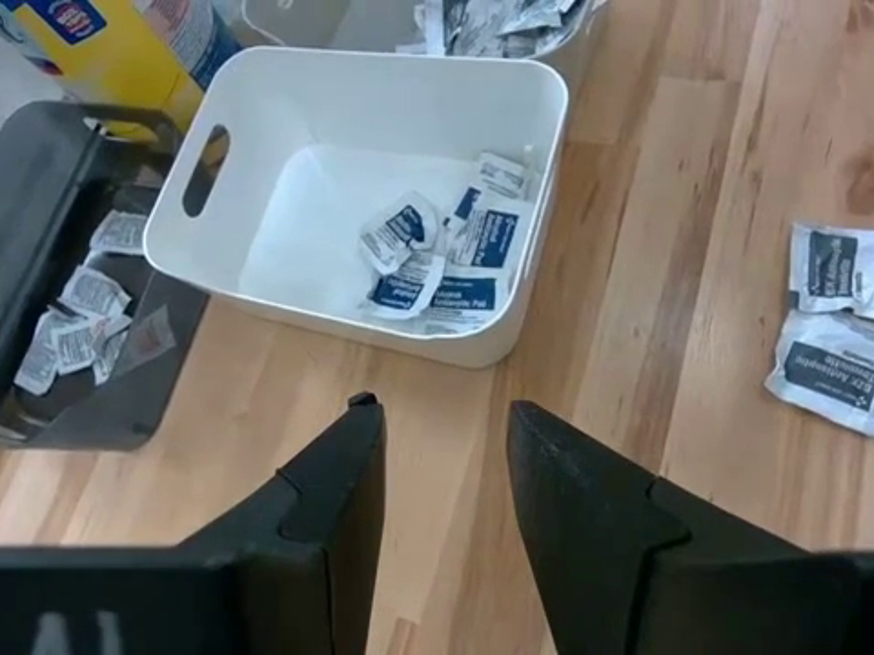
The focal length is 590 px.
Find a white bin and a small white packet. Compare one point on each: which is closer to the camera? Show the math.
White bin: pixel (355, 126), depth ≈ 35.9 cm
Small white packet: pixel (842, 355), depth ≈ 26.6 cm
Comparison: 26.6 < 35.9
Answer: small white packet
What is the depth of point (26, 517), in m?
0.364
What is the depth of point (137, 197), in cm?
41.2
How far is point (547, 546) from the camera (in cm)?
8.5
